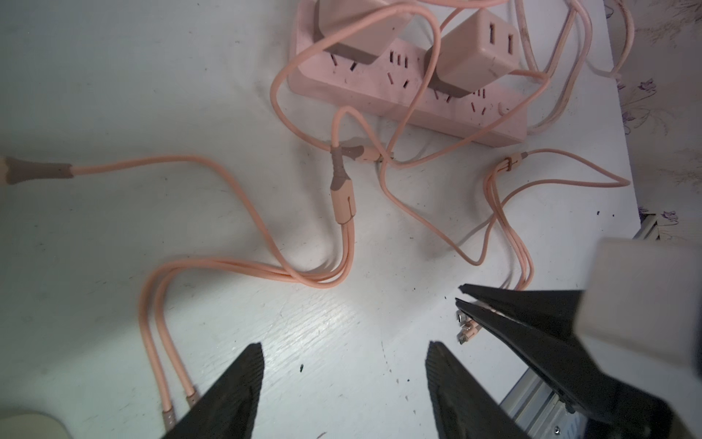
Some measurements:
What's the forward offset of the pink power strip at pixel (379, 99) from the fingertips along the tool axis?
About 12.0cm.

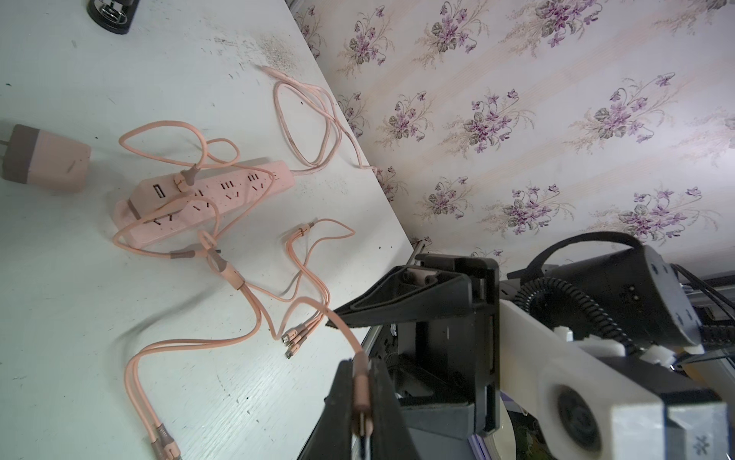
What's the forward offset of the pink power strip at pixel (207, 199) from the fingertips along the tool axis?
About 22.3cm.

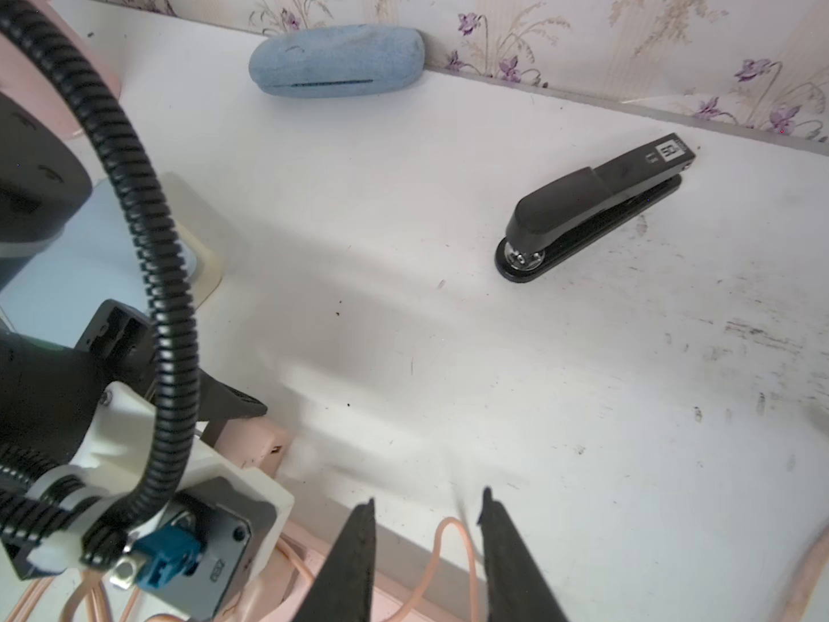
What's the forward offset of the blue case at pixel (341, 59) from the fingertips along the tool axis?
About 32.1cm.

